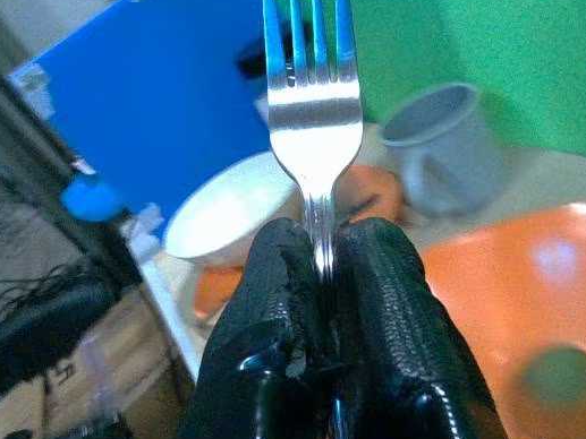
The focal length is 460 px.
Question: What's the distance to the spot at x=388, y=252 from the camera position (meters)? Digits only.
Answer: 0.079

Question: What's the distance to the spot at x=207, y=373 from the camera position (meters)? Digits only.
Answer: 0.064

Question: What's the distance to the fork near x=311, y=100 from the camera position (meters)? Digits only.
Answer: 0.119

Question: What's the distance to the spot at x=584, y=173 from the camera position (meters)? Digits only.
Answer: 0.335

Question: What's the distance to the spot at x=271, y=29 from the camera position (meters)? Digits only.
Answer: 0.129

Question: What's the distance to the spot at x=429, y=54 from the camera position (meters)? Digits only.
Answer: 0.400

